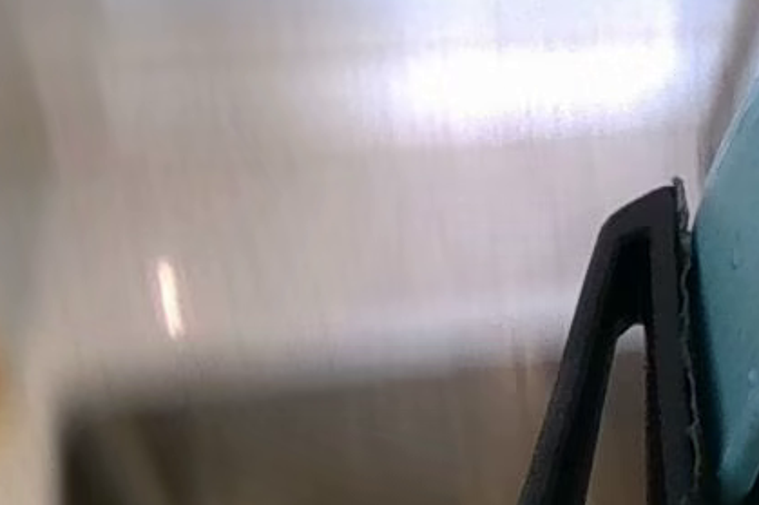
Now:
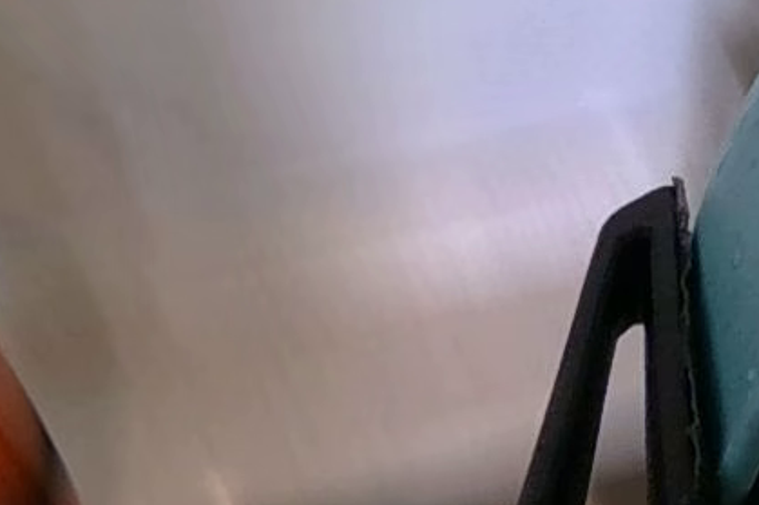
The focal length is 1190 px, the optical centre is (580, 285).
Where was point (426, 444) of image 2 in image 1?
[385, 292]
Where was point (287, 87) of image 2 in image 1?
out of view
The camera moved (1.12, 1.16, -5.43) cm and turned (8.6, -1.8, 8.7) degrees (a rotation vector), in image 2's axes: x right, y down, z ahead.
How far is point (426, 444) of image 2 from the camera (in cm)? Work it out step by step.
In image 1: (385, 292)
Lens distortion: small
Without the rotation = (385, 292) rotated by (-8.6, 1.8, -8.7) degrees = (438, 498)
Disparity in y = 498 - 444 = 54 px
Pixels from centre = 498 - 285 = 213 px
Depth = (focal length * move down - pixels from centre * move ahead) / disparity = (1190 * 1.16 - 213 * (-5.43)) / 54 = (1380.4 - (-1156.59)) / 54 = 2536.99 / 54 = 47.0 cm
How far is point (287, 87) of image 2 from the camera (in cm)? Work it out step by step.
In image 1: out of view, so can't triangulate
Depth ≈ 40.7 cm
